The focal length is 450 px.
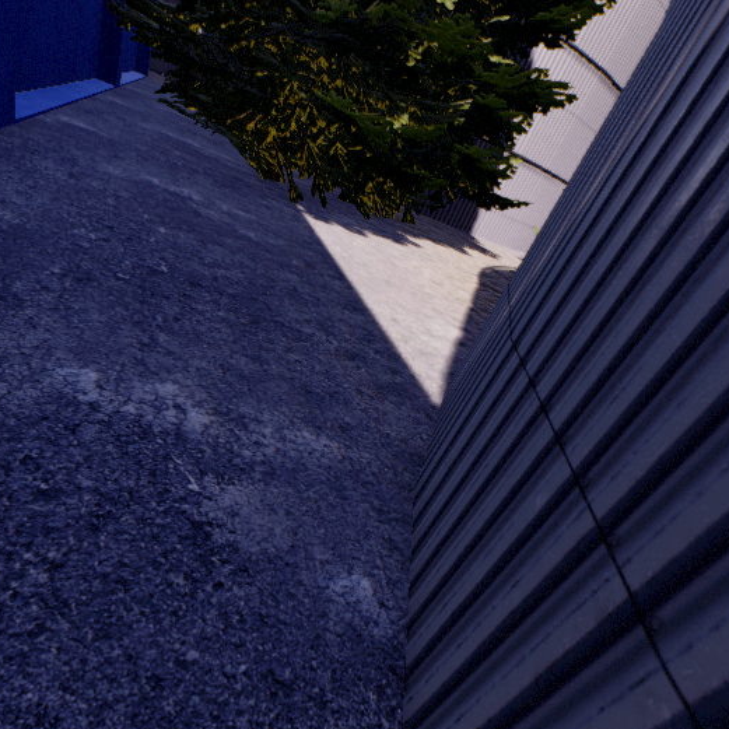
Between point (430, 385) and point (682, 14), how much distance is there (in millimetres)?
2492

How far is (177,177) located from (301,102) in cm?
269

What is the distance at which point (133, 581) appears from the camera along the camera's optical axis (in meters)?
1.40

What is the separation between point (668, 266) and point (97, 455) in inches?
80.4

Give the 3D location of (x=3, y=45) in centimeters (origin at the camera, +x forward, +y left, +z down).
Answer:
(488, 394, -345)

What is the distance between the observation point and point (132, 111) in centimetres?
1029

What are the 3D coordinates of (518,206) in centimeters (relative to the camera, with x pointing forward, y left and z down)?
(1303, -423, -434)

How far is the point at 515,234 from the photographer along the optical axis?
17.8 meters

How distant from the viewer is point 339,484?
2.22 m

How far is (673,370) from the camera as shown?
0.97 metres

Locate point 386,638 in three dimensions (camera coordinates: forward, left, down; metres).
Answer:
(1.60, -0.08, 1.02)

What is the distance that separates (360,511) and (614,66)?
18.9 meters

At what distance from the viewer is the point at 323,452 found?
7.87ft

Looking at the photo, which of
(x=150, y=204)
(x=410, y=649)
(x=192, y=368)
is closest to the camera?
(x=410, y=649)

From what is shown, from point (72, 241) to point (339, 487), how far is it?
2.88 metres

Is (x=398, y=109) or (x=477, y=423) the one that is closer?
(x=477, y=423)

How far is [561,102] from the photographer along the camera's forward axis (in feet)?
36.5

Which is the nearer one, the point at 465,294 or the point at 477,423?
the point at 477,423

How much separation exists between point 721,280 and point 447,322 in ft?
15.2

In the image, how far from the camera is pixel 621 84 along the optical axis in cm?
1641

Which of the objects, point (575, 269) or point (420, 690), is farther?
point (575, 269)

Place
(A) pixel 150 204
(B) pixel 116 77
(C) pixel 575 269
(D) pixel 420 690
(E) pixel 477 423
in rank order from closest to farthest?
(D) pixel 420 690 < (C) pixel 575 269 < (E) pixel 477 423 < (A) pixel 150 204 < (B) pixel 116 77

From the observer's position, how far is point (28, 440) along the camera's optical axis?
5.58 ft
